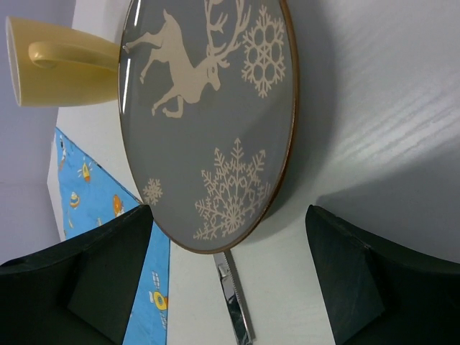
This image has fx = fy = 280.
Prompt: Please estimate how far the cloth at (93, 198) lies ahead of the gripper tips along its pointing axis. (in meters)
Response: ~0.196 meters

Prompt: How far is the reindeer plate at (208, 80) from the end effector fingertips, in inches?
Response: ~3.6 inches

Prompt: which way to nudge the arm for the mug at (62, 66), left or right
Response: Left

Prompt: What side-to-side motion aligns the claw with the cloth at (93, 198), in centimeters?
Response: Left 22.8 centimeters

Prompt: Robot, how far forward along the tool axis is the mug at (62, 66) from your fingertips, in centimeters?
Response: ~15.4 centimeters

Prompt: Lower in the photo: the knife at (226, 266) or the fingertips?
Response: The knife at (226, 266)

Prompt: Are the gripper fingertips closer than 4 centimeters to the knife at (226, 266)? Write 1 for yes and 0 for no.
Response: 0

